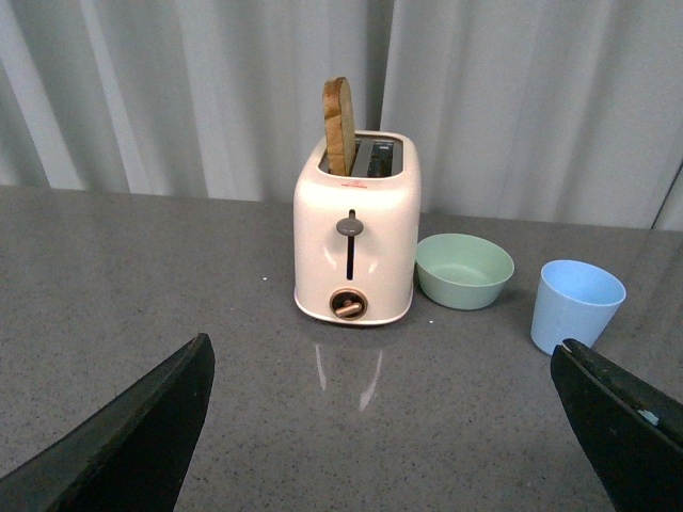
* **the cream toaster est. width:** 121mm
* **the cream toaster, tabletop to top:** 170mm
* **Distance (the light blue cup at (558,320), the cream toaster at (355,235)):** 216mm
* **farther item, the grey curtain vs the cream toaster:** the grey curtain
